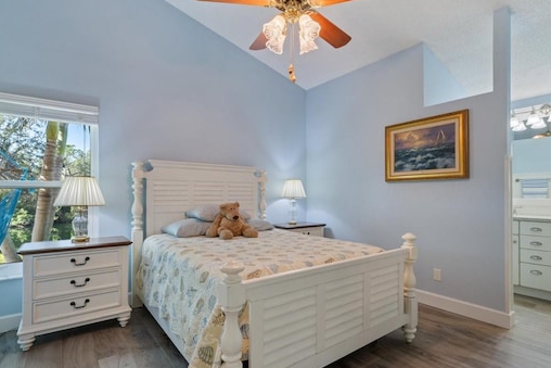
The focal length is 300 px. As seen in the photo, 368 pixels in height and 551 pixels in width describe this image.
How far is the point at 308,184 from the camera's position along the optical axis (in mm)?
4560

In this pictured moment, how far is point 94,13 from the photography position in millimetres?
3060

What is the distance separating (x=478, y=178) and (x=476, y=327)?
4.33 feet

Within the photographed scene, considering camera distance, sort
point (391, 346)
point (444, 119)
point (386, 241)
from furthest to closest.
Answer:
point (386, 241) > point (444, 119) > point (391, 346)

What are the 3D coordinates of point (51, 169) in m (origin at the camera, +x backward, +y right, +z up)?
(-2.90, -2.06, 0.12)

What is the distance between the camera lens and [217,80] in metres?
3.79

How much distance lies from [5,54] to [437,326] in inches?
170

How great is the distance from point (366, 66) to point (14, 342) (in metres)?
4.31

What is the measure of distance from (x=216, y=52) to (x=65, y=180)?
2233 mm

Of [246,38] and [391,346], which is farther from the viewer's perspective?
[246,38]

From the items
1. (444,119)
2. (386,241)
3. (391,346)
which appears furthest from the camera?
(386,241)

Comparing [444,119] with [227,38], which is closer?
[444,119]

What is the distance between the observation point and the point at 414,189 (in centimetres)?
318

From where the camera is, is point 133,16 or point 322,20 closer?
point 322,20

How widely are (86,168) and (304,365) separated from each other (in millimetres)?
2727

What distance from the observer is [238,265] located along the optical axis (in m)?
1.33

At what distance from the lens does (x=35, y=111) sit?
277 cm

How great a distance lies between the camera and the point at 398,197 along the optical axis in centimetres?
332

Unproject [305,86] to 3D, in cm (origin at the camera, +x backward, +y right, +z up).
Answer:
(-452, 46, 145)

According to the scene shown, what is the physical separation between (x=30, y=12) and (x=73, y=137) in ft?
3.50

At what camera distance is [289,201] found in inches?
173

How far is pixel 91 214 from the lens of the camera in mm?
3035

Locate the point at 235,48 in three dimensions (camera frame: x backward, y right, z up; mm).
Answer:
(-3952, -493, 1724)
